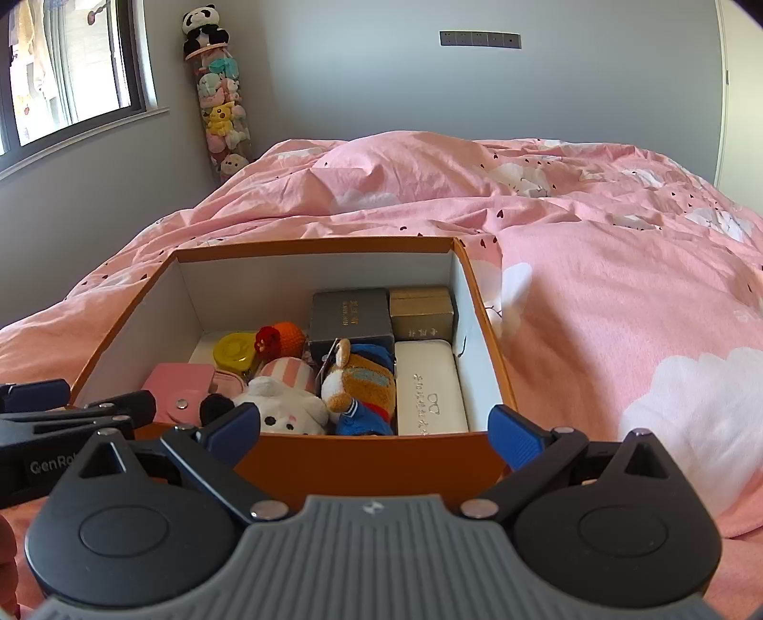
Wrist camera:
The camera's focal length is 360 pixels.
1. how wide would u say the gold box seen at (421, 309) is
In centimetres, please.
Around 5.9 centimetres, I'd say.
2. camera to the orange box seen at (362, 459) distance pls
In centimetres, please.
About 17.4 centimetres.
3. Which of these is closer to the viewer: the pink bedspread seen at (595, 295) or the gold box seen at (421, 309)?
The pink bedspread is nearer.
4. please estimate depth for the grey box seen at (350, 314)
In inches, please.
The camera is 12.9 inches from the grey box seen at (350, 314).
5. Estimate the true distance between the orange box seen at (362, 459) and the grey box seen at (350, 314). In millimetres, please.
Somewhere around 172 millimetres.
